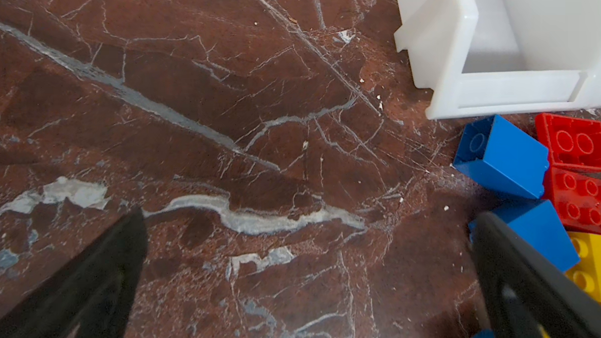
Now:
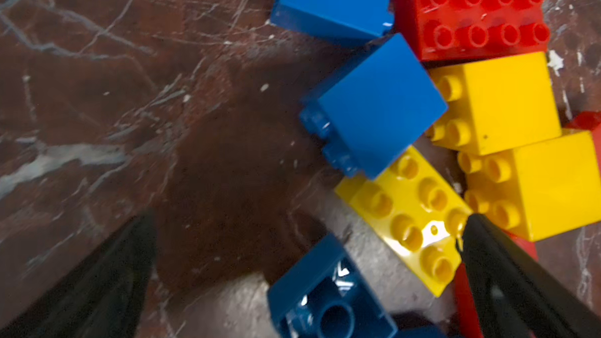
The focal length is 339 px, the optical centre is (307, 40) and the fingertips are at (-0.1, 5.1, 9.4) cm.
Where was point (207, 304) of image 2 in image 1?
out of view
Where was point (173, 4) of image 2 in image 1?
[399, 138]
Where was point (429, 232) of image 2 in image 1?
out of view
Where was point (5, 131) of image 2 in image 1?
[307, 187]
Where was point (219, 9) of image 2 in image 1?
[424, 148]
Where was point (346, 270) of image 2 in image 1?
out of view
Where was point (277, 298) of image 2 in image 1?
out of view
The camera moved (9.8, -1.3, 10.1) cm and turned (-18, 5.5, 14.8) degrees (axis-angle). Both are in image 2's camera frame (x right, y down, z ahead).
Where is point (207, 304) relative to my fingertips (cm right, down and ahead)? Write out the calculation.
Match in image 1: out of view, so can't triangulate
Depth ≈ 12.5 cm
Right of the camera ≈ -3.7 cm
Down from the camera ≈ 9.1 cm
Offset = (right, down, depth) − fingertips = (-3.7, 9.1, 12.5) − (-0.1, 5.1, 9.4) = (-3.6, 4.0, 3.1) cm
Between the fingers? no
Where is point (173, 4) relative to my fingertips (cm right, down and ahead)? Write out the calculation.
Match in image 1: (399, 138)
Lens distortion: small
Corrected for the turn = (399, 138) rotated by (18, -5.5, -14.8) degrees = (370, 8)
Disparity in x = 370 − 173 = 197 px
Pixels from centre = 370 − 307 = 63 px
Depth = (focal length × move right − pixels from centre × move ahead) / disparity = (339 × 9.8 − 63 × 10.1) / 197 = (3322.2 − 636.3) / 197 = 2685.9 / 197 = 13.6 cm
Right of the camera = (x − centre x) × depth / focal length = (173 − 307) × 13.6 / 339 = -5.4 cm
Down from the camera = (y − centre y) × depth / focal length = (4 − 40) × 13.6 / 339 = -1.4 cm
Offset = (right, down, depth) − fingertips = (-5.4, -1.4, 13.6) − (-0.1, 5.1, 9.4) = (-5.3, -6.5, 4.2) cm
Between the fingers? no
